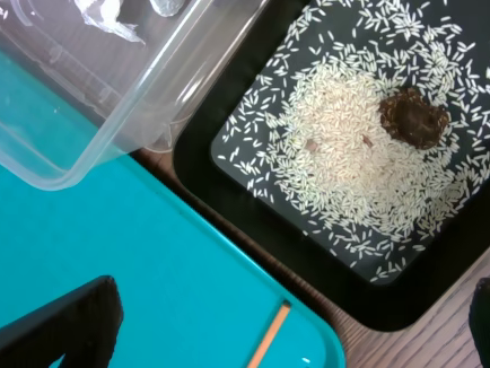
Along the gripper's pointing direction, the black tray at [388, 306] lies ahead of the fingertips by 4.8 inches.
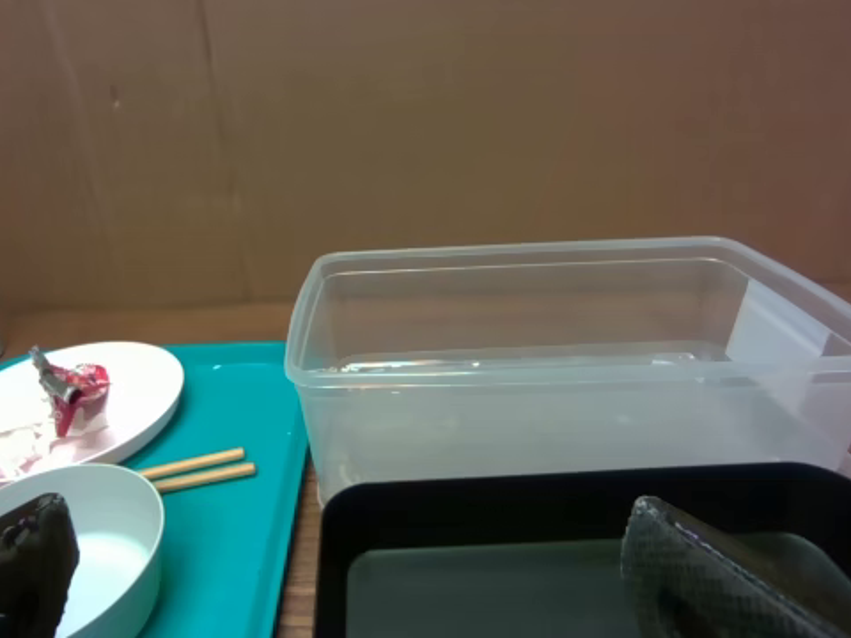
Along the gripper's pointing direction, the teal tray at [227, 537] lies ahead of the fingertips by 6.9 inches.
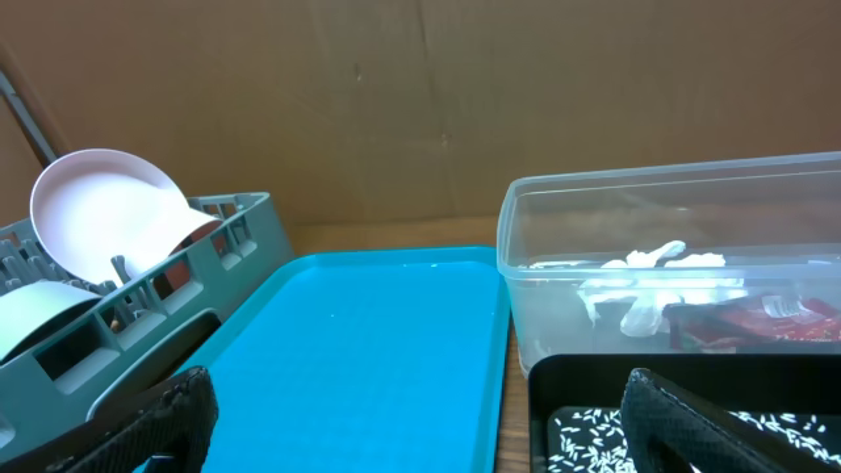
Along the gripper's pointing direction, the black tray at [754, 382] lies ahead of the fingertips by 5.3 inches.
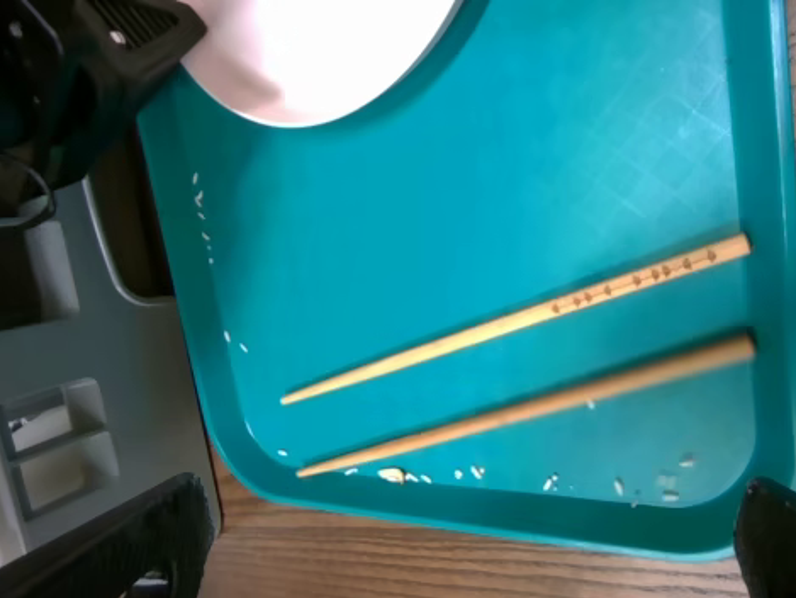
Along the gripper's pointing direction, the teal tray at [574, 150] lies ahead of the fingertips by 5.5 inches.
